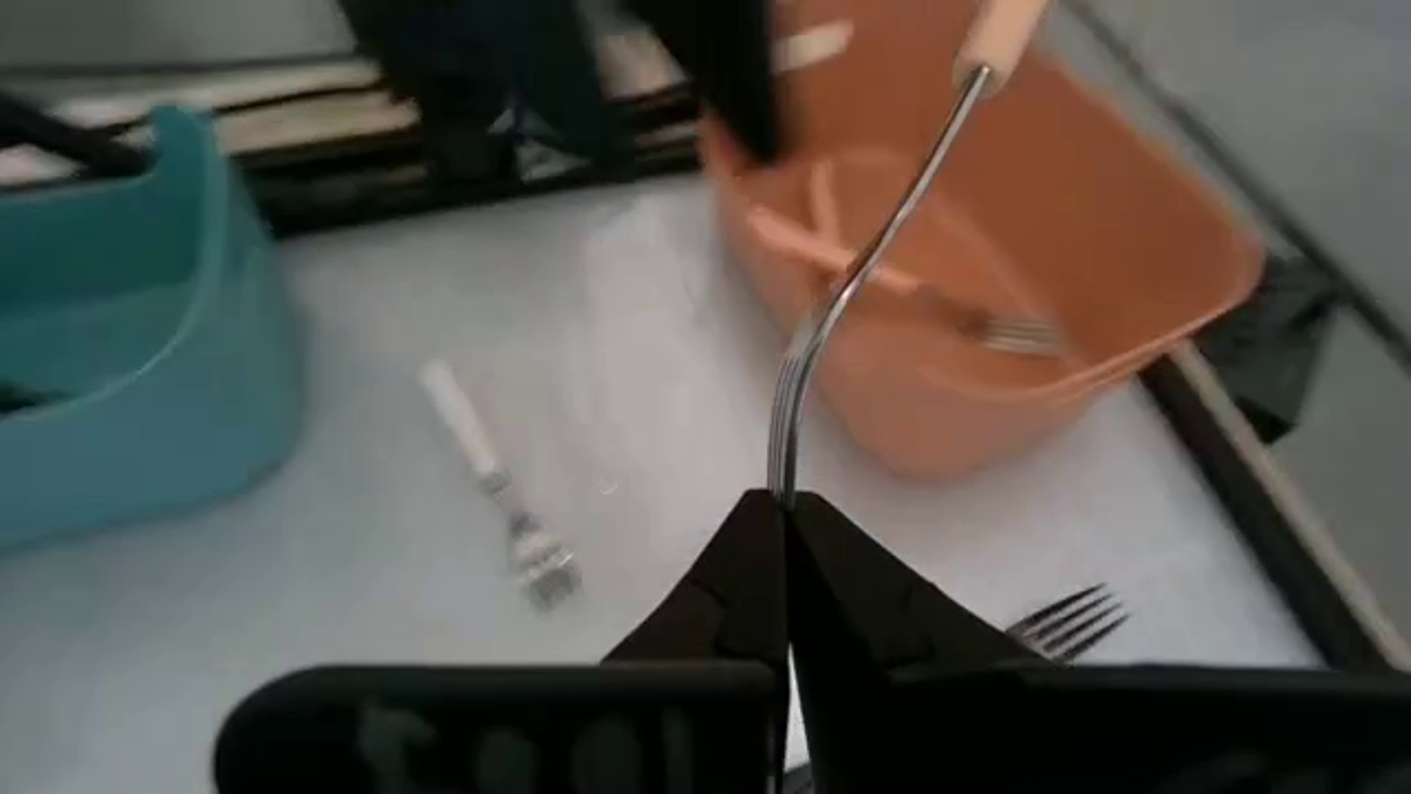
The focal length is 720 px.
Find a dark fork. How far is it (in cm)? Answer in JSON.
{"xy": [1068, 618], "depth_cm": 34.0}
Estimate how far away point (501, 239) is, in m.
0.471
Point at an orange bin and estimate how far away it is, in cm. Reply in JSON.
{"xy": [938, 409], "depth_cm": 31.8}
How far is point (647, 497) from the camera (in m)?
0.378
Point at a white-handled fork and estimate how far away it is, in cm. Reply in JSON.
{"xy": [497, 477], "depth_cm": 37.8}
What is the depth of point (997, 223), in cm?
46.4
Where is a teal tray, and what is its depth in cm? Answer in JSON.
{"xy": [111, 331], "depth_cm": 41.3}
